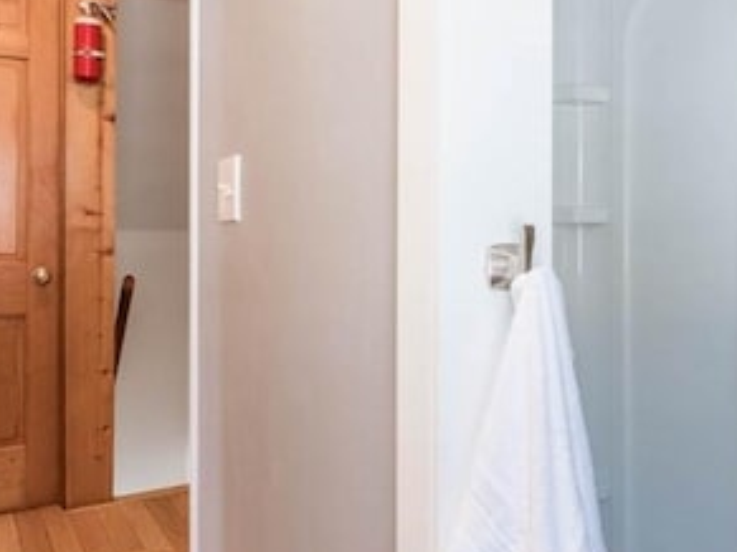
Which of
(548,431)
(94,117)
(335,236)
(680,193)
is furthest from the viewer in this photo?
(94,117)

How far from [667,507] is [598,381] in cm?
37

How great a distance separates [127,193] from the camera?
11.2ft

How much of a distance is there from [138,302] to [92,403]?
0.48 meters

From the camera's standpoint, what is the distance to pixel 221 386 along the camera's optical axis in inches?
64.1

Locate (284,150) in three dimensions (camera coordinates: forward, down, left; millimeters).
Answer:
(1260, -210, 128)

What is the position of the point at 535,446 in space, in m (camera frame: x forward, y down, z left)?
(0.83, 0.19, -0.19)

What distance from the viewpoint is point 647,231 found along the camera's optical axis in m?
1.90

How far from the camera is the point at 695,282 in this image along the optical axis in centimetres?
178

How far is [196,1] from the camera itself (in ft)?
5.66

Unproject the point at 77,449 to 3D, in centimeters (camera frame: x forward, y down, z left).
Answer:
(318, 63, 105)

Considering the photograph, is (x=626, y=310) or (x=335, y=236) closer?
(x=335, y=236)

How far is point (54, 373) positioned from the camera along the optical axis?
10.4 feet

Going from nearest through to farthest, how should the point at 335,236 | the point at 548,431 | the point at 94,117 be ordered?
the point at 548,431 → the point at 335,236 → the point at 94,117

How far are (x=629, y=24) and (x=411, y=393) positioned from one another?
1453mm

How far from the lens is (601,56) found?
1991 mm

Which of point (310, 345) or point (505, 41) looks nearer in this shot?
point (505, 41)

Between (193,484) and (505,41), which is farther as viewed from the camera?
(193,484)

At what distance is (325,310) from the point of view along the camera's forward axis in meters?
1.13

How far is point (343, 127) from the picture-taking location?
105cm

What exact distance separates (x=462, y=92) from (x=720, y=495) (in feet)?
4.60

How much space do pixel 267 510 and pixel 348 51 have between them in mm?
813

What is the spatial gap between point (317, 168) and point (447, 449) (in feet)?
1.57
